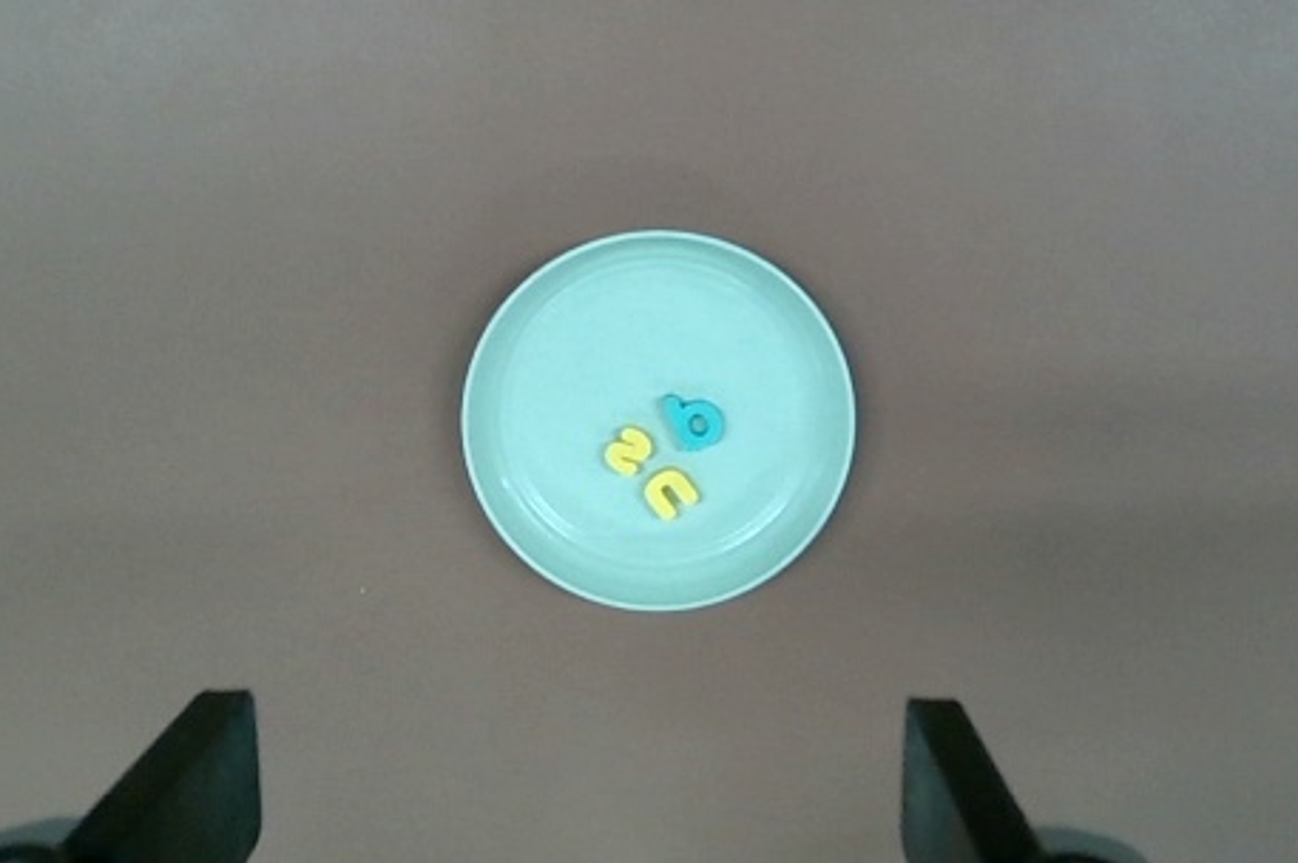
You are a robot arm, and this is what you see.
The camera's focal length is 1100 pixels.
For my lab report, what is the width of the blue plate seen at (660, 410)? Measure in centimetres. About 19.8 cm.
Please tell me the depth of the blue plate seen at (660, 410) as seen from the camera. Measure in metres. About 0.574 m.
